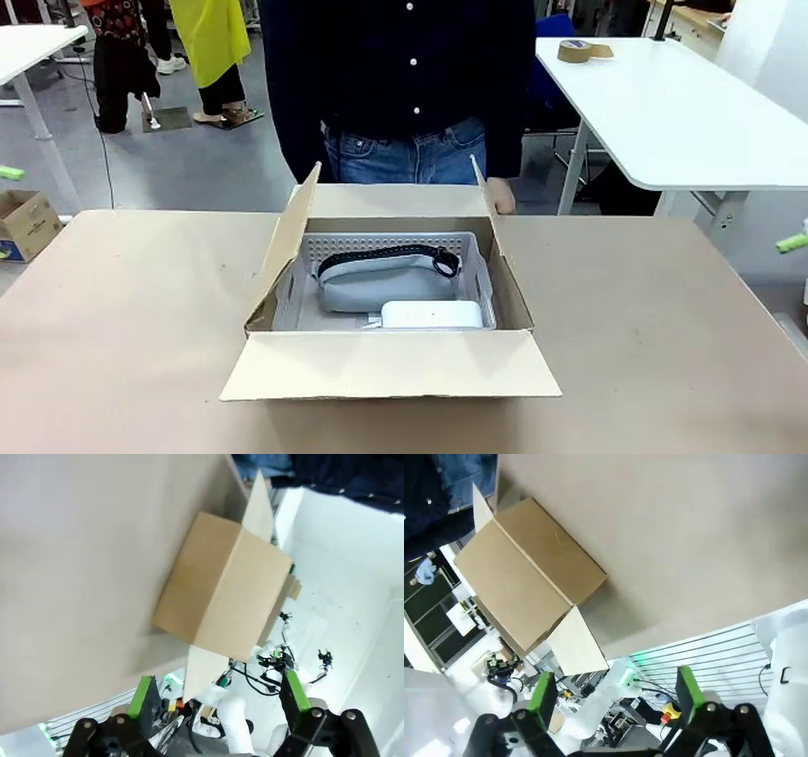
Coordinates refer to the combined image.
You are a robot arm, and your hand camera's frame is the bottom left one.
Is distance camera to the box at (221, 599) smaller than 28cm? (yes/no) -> No
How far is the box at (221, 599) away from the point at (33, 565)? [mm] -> About 324mm.
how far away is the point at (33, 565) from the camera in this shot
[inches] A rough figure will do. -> Depth: 8in.
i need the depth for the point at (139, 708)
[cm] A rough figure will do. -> Its depth is about 11cm.
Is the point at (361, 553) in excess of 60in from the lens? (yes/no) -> Yes
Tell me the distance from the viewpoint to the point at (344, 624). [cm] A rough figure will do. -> Somewhere near 331cm.
